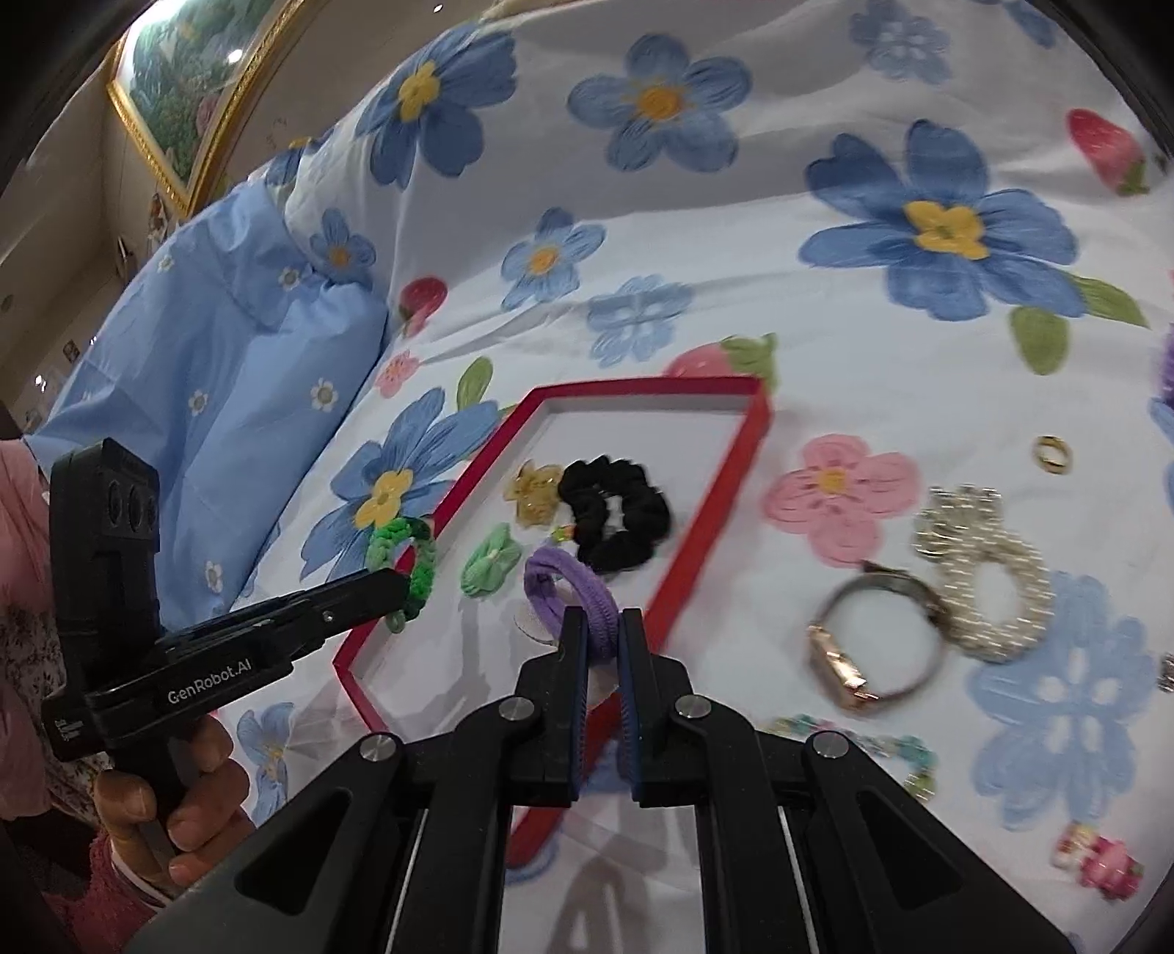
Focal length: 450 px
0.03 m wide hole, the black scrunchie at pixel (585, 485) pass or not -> No
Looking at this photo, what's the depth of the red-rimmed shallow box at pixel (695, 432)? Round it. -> 0.29 m
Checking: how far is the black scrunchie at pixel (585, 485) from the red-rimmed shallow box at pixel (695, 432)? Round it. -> 0.08 m
